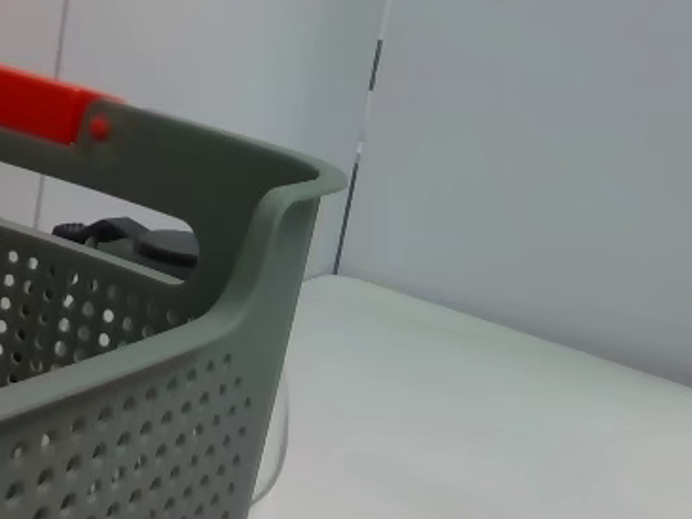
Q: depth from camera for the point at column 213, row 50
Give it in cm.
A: about 75.7 cm
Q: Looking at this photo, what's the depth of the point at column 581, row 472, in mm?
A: about 691 mm
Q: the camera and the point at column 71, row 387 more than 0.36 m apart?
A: no
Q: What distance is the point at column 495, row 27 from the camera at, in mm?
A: about 925 mm
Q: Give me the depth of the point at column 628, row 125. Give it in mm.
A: about 897 mm
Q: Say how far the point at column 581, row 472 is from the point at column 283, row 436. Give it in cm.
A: about 21.5 cm
